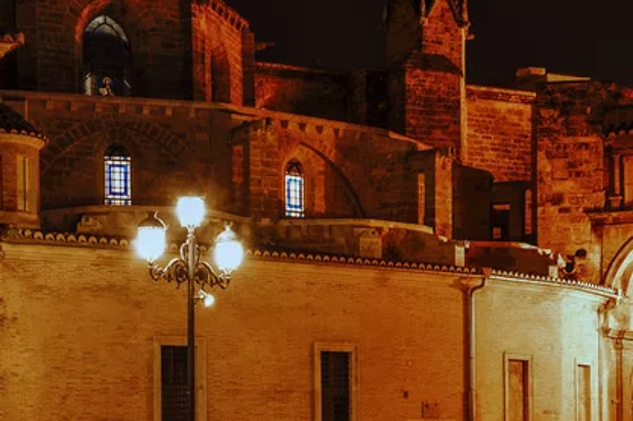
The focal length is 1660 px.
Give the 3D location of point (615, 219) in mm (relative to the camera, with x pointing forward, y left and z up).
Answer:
(47725, -8615, -263)

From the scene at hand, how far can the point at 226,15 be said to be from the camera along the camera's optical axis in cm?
4545

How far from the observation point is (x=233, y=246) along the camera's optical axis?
964 inches

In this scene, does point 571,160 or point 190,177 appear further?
point 571,160

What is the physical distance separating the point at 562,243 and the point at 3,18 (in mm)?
17490

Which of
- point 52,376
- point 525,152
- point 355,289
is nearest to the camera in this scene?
point 52,376

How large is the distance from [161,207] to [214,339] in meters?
4.84

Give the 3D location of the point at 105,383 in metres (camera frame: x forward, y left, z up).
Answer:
(31.17, 3.94, -3.23)

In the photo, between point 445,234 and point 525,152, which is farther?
point 525,152

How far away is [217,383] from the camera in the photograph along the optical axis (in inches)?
1296

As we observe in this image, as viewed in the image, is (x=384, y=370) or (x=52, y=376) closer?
(x=52, y=376)

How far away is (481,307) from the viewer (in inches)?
1520

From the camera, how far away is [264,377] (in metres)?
33.8

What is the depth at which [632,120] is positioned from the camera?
156ft

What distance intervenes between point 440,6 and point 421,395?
16.2 metres

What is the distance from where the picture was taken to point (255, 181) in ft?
130

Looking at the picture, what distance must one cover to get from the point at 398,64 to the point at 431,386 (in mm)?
14784

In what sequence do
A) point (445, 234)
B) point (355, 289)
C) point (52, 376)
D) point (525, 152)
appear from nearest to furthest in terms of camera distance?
1. point (52, 376)
2. point (355, 289)
3. point (445, 234)
4. point (525, 152)

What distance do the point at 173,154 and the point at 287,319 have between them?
7096 mm

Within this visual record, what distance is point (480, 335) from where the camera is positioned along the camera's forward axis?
38.5 m

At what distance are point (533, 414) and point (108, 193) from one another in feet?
37.7

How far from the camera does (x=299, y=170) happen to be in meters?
43.3

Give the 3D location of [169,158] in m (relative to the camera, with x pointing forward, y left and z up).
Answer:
(39.78, 3.52, 1.23)
